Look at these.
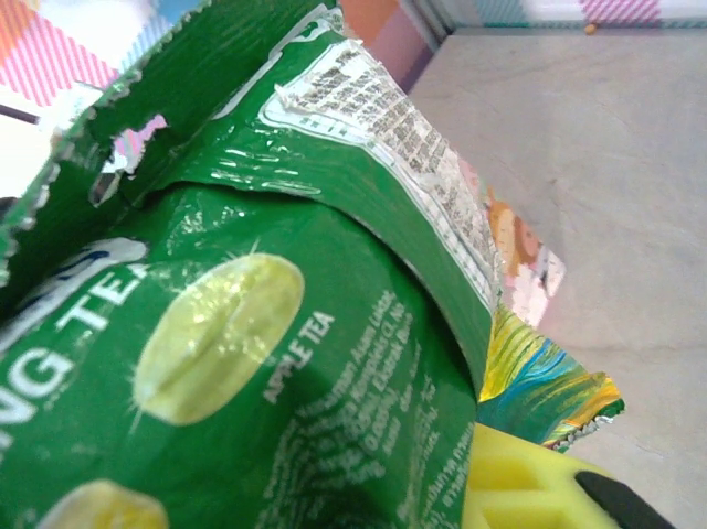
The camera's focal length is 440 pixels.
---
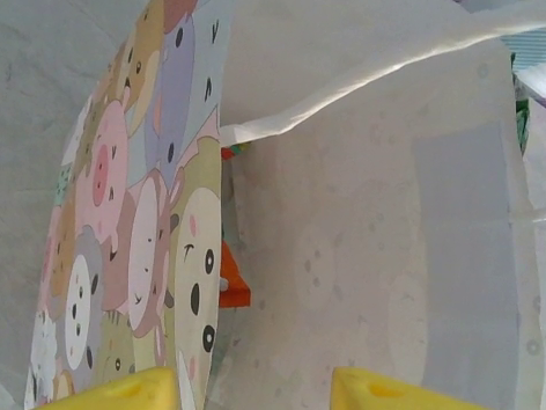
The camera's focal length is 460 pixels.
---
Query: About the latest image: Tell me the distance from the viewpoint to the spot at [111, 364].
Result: 16.1 cm
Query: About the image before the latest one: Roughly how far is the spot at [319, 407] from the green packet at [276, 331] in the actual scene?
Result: 1.0 cm
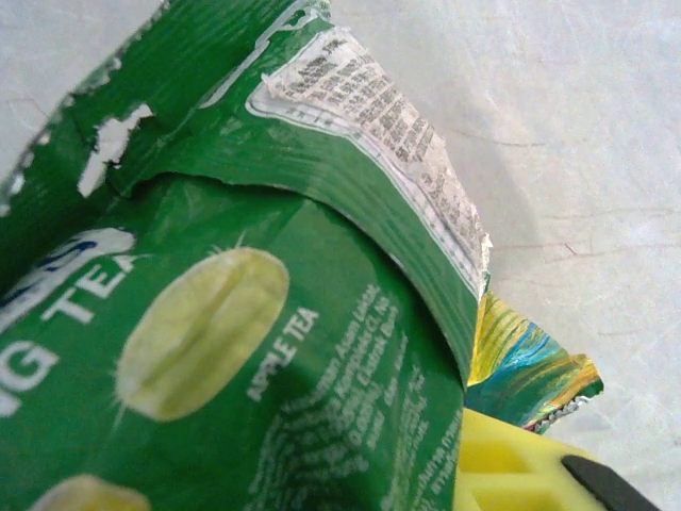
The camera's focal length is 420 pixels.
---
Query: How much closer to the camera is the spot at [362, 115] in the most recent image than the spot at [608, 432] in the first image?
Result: 26.7 cm
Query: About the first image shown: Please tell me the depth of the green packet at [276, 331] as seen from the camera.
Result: 4.9 cm
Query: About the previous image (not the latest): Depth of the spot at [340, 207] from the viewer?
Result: 25.6 cm
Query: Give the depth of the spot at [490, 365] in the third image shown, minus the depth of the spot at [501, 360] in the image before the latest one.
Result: -6.8 cm
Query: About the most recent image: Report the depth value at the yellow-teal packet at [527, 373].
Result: 11.4 cm
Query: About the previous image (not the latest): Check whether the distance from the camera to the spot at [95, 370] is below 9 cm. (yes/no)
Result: No
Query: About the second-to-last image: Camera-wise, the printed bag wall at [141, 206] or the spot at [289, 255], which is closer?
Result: The printed bag wall at [141, 206]
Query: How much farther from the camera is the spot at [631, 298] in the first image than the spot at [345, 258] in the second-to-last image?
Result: 11.4 cm
